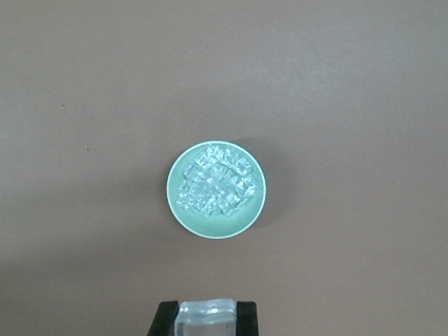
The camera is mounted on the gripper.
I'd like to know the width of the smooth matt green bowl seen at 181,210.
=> 13.5 centimetres
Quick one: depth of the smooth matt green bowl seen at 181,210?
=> 56.5 centimetres
